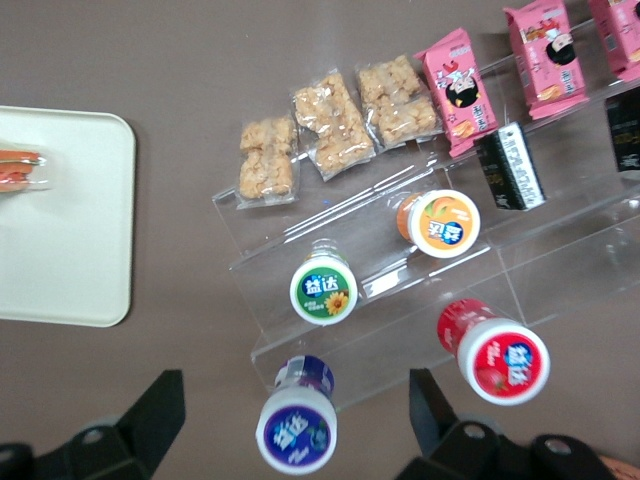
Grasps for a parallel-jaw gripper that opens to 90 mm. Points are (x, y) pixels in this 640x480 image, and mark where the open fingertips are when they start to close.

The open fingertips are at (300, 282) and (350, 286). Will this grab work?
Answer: No

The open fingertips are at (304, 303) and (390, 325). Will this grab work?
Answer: No

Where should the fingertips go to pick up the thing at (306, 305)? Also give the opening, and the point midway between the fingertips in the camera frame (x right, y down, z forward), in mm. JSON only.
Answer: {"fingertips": [[283, 278], [367, 291]], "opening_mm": 75, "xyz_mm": [1, 39, 341]}

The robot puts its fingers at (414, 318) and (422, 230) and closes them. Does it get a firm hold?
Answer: No

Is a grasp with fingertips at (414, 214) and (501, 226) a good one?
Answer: No

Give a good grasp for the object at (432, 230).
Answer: [[429, 266], [443, 179]]

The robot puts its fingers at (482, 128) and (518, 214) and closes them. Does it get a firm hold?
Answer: Yes

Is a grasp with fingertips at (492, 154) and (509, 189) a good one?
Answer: No

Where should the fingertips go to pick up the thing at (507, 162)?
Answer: [[473, 196], [536, 139]]

